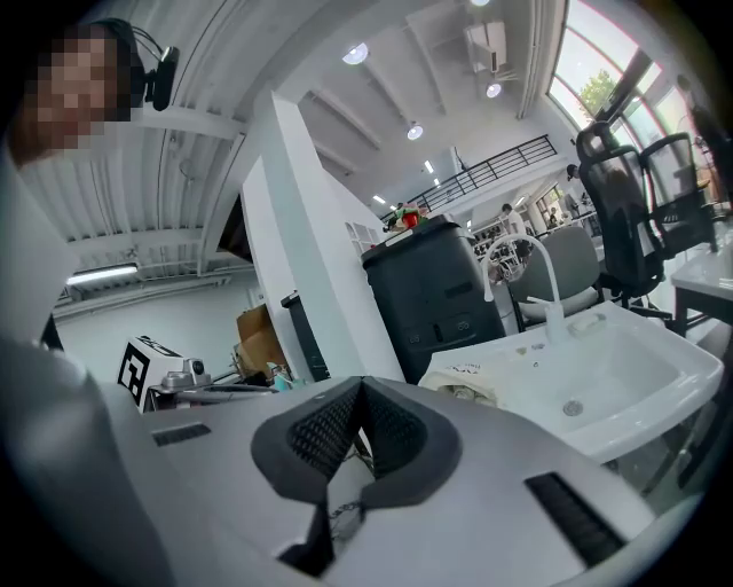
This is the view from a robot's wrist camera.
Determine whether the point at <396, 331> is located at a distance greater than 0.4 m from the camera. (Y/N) Y
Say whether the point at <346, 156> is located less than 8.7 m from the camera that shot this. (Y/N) Y
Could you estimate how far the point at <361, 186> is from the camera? 6.0 m
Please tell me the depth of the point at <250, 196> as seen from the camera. 1.5 m
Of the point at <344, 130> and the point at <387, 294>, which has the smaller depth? the point at <387, 294>
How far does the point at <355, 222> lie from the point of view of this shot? 2.5 m
